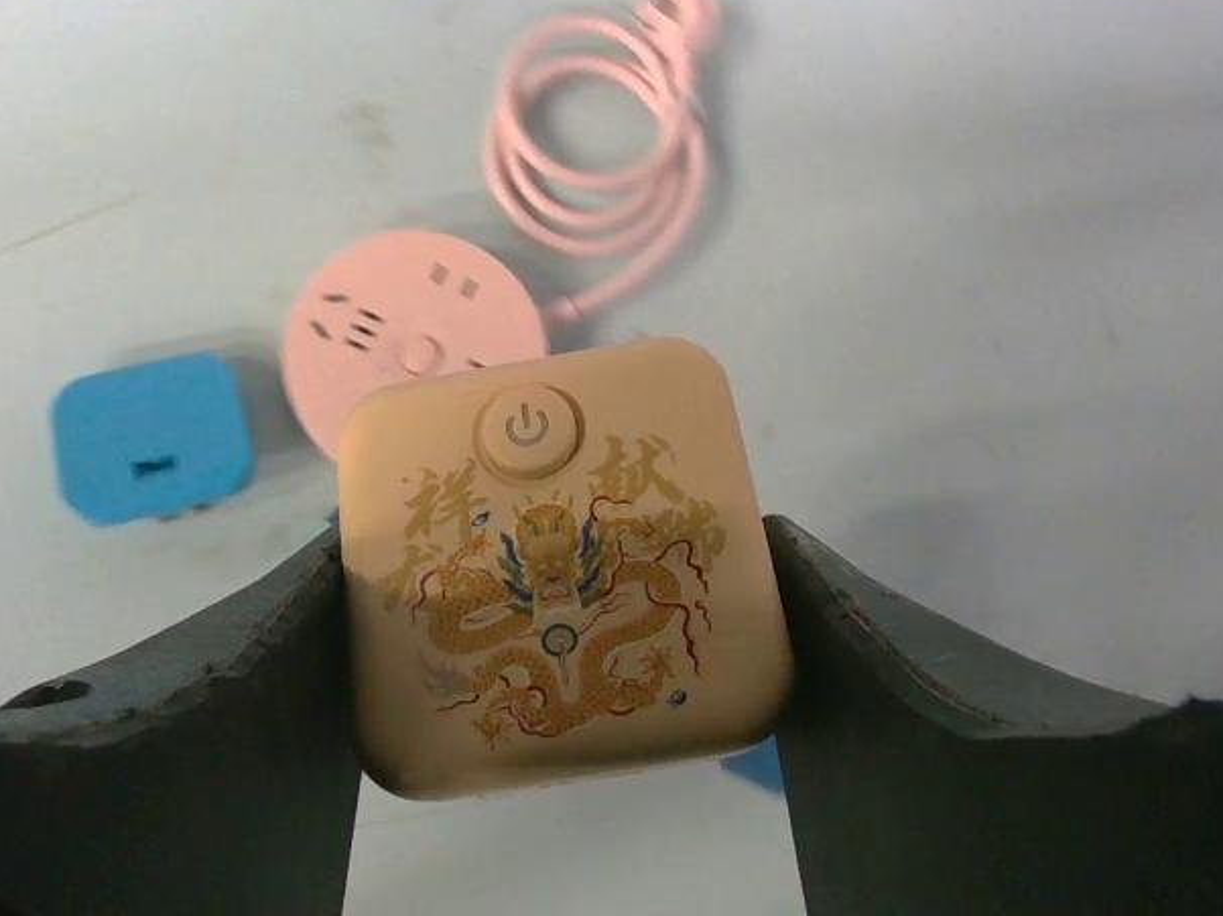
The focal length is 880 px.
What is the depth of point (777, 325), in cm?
40.5
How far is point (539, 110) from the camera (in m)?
0.389
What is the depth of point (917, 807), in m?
0.077
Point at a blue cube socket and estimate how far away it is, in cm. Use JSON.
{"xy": [151, 427], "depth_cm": 31.3}
